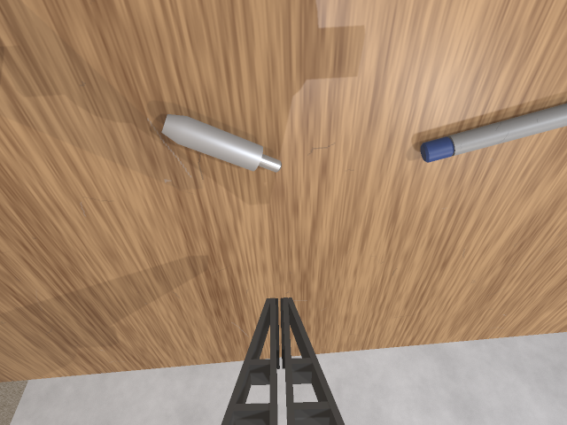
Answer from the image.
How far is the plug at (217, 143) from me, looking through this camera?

Approx. 136 mm

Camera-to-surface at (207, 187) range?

Approx. 165 mm

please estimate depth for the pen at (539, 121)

Approx. 145 mm

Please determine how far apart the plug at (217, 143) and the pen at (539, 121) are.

Approx. 133 mm

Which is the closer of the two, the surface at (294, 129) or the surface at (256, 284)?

The surface at (294, 129)

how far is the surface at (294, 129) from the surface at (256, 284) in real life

Approx. 118 mm

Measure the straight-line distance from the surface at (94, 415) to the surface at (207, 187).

Approx. 555 mm

